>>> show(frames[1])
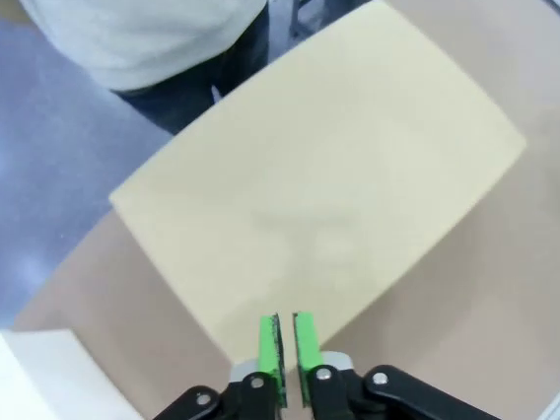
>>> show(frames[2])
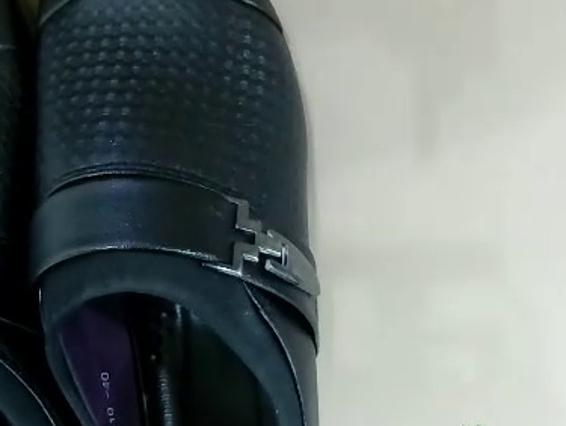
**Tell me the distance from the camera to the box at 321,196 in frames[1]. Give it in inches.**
Depth: 11.3 inches.

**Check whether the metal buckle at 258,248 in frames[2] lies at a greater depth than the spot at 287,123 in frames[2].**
No

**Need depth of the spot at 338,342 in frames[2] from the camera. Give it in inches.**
Estimated at 8.9 inches.

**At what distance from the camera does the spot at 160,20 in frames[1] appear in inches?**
About 15.3 inches from the camera.

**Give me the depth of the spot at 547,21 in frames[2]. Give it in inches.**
8.0 inches from the camera.

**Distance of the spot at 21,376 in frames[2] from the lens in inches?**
Looks like 5.6 inches.

